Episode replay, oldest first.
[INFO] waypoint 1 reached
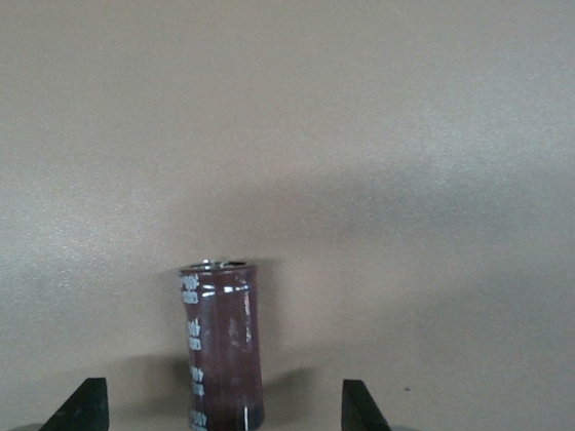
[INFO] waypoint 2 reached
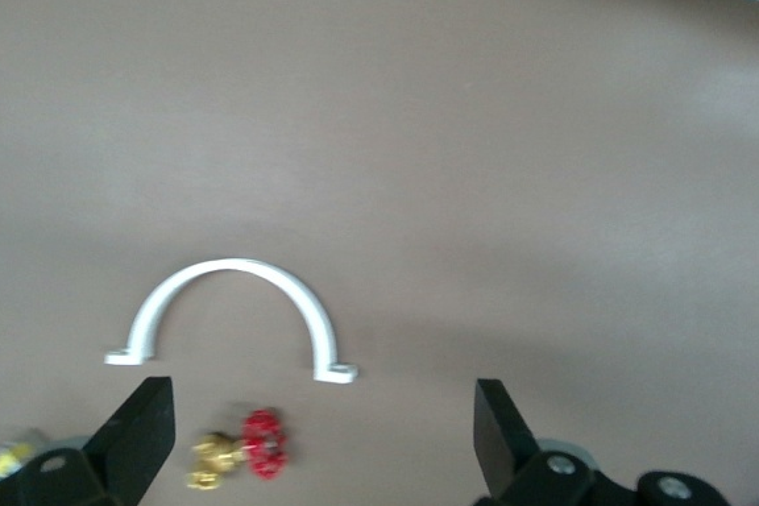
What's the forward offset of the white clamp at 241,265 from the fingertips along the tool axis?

25.2 cm.

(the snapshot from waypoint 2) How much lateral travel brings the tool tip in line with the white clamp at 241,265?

Left by 8.3 cm.

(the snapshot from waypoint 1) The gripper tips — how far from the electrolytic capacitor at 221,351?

3.8 cm.

